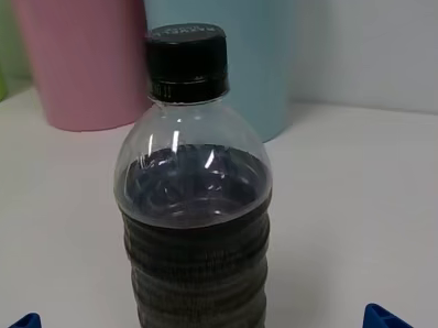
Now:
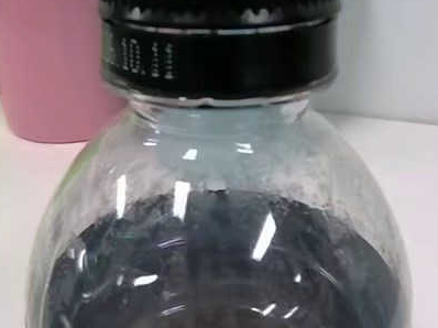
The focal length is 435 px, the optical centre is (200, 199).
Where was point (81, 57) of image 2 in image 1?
[106, 63]
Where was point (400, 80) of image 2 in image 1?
[360, 74]
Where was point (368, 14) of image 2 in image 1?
[331, 22]
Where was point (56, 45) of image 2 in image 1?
[86, 55]
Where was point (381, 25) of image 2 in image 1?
[342, 31]
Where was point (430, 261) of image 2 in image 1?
[363, 207]
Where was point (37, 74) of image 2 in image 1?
[72, 77]
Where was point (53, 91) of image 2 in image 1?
[84, 90]
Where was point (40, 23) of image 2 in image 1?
[74, 38]
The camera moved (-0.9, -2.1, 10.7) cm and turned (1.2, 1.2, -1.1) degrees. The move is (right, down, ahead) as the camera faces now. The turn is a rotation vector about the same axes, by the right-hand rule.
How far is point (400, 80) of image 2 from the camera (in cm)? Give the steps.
Same point in image 1: (360, 74)
Lens distortion: small
Without the rotation = (360, 74) rotated by (-1.2, -1.2, 1.1) degrees = (351, 88)
Parallax in x = 351 − 400 = -49 px
Pixels from centre = 351 − 200 = 151 px
Depth = (focal length × move right − pixels from centre × move ahead) / parallax = (435 × (-0.9) − 151 × 10.7) / (-49) = (-391.5 − 1615.7) / (-49) = -2007.2 / (-49) = 41.0 cm
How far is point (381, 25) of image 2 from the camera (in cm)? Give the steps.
Same point in image 1: (342, 31)
Lens distortion: small
Without the rotation = (342, 31) rotated by (-1.2, -1.2, 1.1) degrees = (334, 45)
Parallax in x = 334 − 381 = -47 px
Pixels from centre = 334 − 200 = 134 px
Depth = (focal length × move right − pixels from centre × move ahead) / parallax = (435 × (-0.9) − 134 × 10.7) / (-47) = (-391.5 − 1433.8) / (-47) = -1825.3 / (-47) = 38.8 cm
